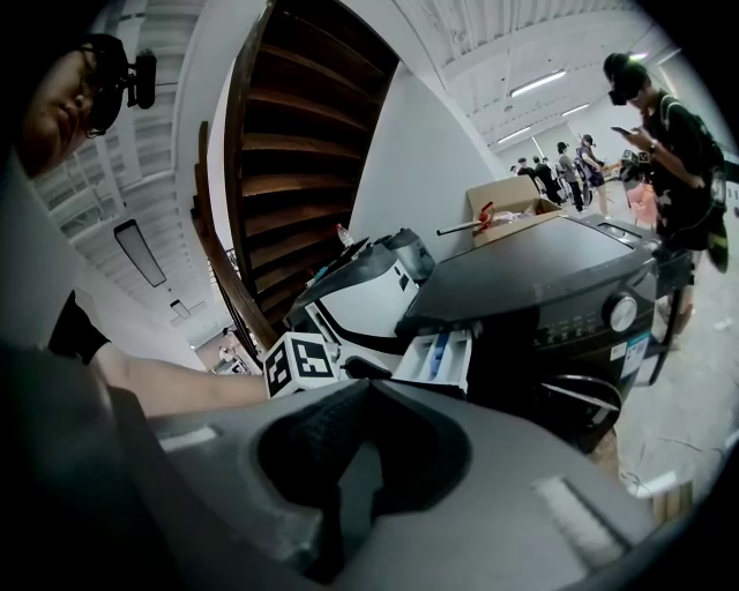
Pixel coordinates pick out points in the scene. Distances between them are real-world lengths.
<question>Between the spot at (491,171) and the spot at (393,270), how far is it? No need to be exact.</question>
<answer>137cm.</answer>
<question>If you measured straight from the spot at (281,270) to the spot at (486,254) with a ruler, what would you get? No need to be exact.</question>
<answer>171cm.</answer>
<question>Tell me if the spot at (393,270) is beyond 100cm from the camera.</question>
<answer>No.</answer>
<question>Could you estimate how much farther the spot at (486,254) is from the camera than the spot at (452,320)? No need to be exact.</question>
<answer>21cm.</answer>
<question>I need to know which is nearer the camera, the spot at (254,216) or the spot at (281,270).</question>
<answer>The spot at (254,216).</answer>
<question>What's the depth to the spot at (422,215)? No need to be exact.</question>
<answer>161cm.</answer>
